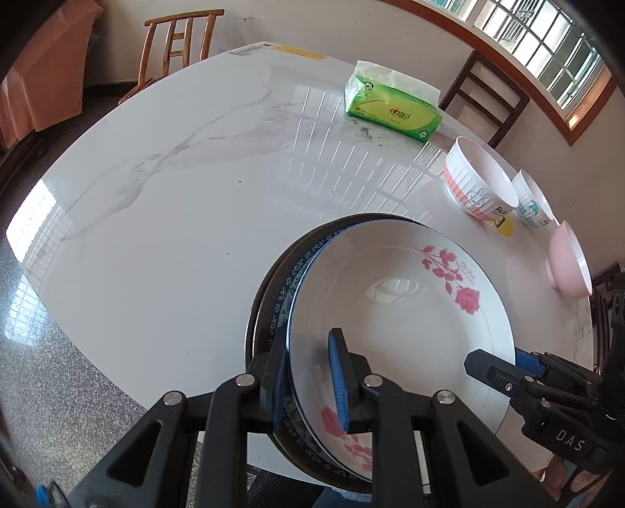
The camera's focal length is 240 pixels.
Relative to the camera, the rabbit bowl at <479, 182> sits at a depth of 19.4 cm.
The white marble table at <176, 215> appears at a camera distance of 16.7 cm.
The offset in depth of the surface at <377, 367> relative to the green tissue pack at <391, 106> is -11.1 cm.
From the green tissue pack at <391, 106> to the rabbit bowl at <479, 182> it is 15.4 cm.
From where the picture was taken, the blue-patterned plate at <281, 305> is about 11.5 cm away.
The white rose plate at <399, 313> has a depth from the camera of 15.7 cm.
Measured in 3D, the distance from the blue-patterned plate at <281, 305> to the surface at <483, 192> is 24.0 cm.
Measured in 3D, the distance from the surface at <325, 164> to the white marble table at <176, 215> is 14.9 cm.
